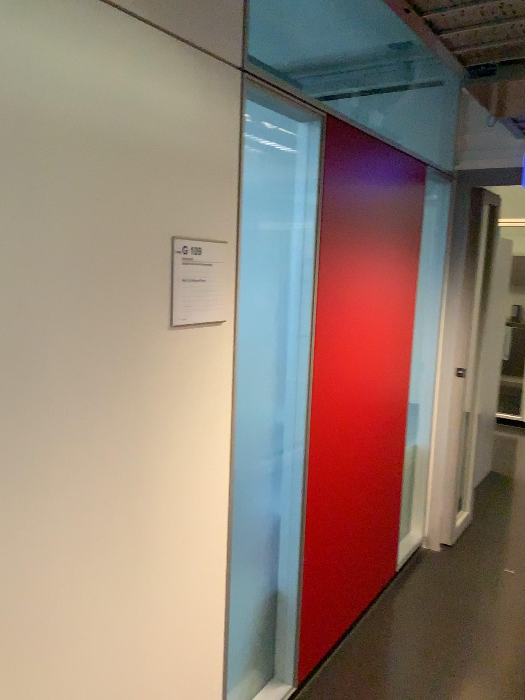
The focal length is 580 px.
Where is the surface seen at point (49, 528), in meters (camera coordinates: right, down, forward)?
(-0.42, 0.37, 1.15)

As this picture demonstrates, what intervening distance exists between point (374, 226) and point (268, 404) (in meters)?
0.87

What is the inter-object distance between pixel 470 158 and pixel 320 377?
69.2 inches

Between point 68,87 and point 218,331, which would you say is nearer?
point 68,87

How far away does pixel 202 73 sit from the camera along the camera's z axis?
1407 mm

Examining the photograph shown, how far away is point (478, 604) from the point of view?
9.54 feet

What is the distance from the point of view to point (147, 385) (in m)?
1.35

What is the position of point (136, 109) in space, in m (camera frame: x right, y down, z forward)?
(-0.26, -0.49, 1.23)

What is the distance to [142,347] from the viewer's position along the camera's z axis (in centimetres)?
132

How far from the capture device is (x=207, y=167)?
4.75 ft

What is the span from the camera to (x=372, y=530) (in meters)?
2.74

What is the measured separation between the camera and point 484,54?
1.83 metres

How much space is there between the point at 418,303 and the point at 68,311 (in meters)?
2.30

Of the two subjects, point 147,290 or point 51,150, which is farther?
point 147,290

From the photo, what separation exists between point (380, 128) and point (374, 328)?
1489 millimetres

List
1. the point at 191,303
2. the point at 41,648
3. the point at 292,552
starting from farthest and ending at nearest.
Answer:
the point at 292,552
the point at 191,303
the point at 41,648

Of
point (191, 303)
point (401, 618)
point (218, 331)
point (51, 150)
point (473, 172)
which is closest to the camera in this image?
point (51, 150)

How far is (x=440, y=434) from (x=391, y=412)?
2.38ft

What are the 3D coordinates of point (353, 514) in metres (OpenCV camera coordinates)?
(0.39, 0.74, 2.52)

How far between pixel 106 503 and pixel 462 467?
116 inches

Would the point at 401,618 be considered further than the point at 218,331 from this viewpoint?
Yes

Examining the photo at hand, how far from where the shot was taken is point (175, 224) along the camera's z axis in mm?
1363

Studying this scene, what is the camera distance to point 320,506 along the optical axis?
7.09 feet
